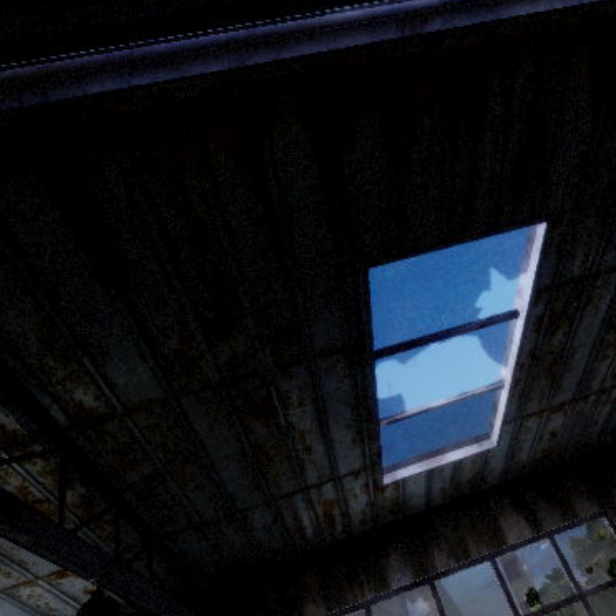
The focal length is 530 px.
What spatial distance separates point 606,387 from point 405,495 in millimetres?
3619

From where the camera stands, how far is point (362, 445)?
7.09 m

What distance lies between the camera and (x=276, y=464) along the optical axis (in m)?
6.85

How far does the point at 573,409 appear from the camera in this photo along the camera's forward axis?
26.2 feet

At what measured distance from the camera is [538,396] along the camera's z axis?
7415 millimetres

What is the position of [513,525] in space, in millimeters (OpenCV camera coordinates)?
(3564, 3739, 8752)

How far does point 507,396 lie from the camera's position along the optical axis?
7.10 m

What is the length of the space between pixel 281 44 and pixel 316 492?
6.14 m

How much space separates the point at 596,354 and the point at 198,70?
6.39 m

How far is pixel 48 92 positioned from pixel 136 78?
0.47 metres

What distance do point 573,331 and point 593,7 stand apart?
3.99 m

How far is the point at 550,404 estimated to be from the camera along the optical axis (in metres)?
7.69

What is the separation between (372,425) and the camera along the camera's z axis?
681cm

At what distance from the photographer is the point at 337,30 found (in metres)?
3.19

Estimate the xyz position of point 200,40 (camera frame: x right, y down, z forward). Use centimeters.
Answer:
(-62, -159, 327)

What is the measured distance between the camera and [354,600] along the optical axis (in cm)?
842

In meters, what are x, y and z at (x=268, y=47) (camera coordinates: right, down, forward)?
(-0.21, -1.53, 3.18)
